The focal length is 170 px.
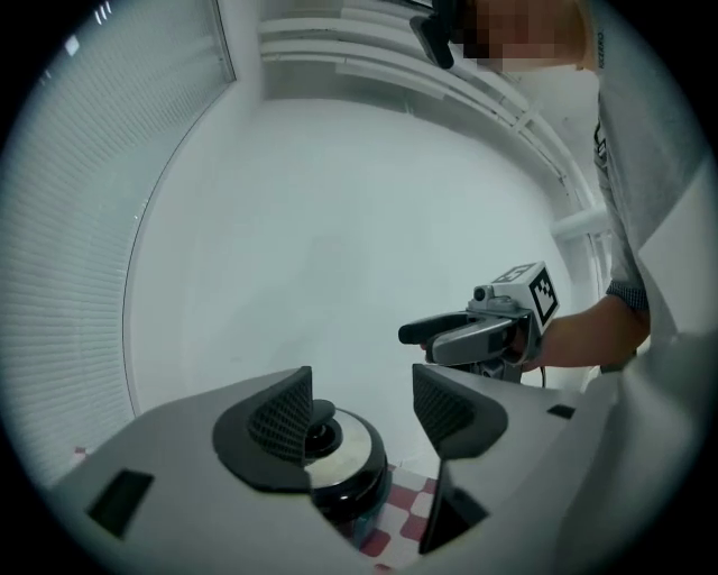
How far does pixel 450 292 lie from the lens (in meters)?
0.754

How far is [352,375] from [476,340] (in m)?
0.608

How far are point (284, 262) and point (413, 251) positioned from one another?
1.840ft

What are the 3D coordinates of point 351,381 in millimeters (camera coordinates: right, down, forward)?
(-36, 388, 626)

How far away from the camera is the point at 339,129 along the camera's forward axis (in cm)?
78.0

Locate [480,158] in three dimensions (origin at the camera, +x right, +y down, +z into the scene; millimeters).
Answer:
(941, -990, 975)

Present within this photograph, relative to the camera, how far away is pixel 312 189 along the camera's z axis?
0.703 metres

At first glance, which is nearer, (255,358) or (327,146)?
(255,358)

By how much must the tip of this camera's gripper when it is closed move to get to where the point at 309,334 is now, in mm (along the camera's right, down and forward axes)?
(-208, 137, 515)

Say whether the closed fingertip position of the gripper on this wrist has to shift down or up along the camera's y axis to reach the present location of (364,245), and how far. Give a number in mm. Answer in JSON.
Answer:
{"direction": "up", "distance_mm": 222}

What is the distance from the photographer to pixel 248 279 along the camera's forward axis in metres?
0.610

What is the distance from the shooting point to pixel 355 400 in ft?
2.020

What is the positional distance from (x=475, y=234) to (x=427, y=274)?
0.430 m

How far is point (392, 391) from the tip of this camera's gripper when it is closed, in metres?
0.682

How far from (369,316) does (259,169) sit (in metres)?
0.887

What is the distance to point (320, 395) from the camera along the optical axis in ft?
1.958

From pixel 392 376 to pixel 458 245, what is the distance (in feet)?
2.357

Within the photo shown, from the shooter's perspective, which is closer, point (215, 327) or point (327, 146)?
point (215, 327)

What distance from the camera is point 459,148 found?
0.940m

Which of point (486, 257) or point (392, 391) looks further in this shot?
point (486, 257)

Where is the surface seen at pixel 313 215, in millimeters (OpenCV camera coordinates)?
(-204, -303, 688)

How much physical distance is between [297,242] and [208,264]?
0.416m

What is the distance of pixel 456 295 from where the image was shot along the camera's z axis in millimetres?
758

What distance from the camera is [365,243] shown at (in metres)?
0.711

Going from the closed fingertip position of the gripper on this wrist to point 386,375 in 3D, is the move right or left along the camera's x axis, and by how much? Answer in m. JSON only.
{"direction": "right", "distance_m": 0.100}
